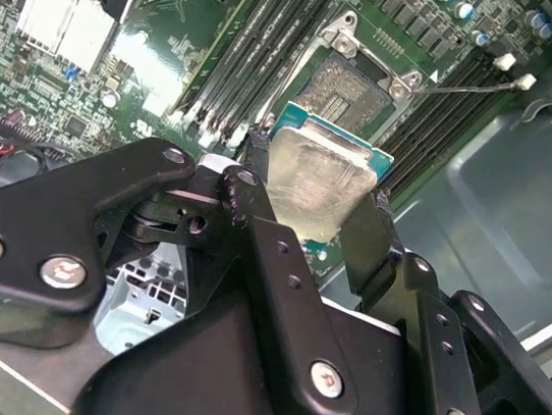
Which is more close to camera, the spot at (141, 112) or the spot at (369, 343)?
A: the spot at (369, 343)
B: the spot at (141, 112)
A
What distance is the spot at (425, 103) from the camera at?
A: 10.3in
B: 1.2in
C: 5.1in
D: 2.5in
A
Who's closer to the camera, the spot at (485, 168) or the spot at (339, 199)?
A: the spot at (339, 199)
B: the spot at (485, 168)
A
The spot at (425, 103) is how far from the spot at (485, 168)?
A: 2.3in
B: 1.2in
A
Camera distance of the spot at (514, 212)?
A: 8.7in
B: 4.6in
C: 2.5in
A
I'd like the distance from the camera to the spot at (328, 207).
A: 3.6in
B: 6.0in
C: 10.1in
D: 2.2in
B
